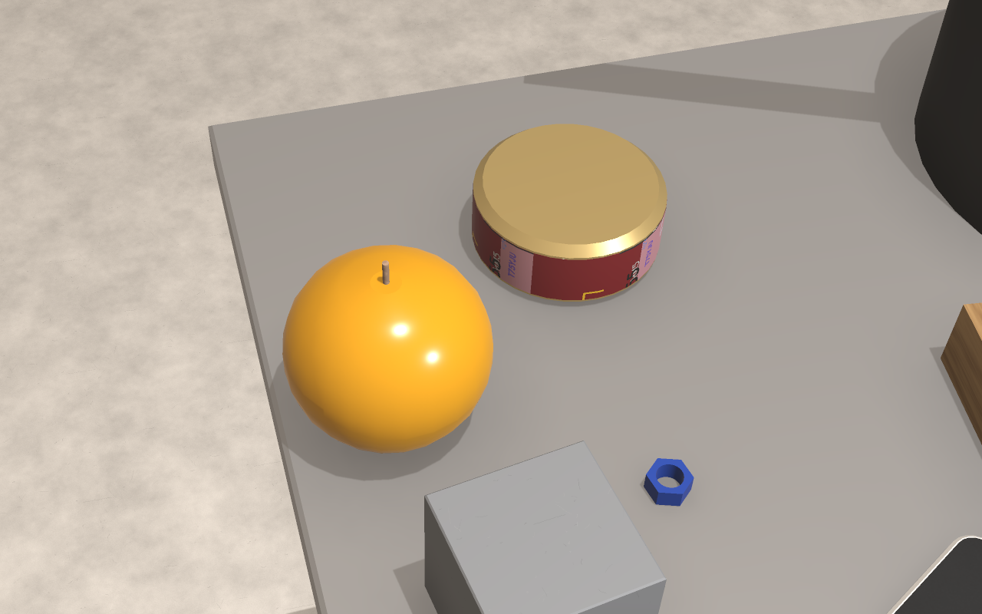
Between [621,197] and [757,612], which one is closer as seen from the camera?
[757,612]

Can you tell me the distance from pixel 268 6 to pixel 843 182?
5.795 ft

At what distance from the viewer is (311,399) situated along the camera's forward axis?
0.51 m

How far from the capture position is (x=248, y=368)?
5.791ft

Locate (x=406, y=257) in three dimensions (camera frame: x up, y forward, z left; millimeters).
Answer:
(18, 514, 31)

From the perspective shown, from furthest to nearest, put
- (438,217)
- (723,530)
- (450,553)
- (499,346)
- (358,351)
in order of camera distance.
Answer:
(438,217) → (499,346) → (723,530) → (358,351) → (450,553)

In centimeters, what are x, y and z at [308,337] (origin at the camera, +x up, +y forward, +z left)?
(-1.1, 50.0, 6.6)

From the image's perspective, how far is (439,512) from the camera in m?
0.45

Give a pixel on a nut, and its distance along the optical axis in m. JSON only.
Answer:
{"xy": [670, 471], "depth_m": 0.536}

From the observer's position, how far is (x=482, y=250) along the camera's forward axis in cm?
60.3

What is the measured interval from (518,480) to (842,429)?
0.16 m

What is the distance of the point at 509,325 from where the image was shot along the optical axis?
58.9cm

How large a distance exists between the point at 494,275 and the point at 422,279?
0.11 meters

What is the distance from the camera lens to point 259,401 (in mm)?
1729

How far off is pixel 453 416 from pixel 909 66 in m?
0.35

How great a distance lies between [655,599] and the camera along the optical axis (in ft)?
1.47

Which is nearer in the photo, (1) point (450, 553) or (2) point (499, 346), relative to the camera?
(1) point (450, 553)

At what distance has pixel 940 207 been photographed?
2.122 feet
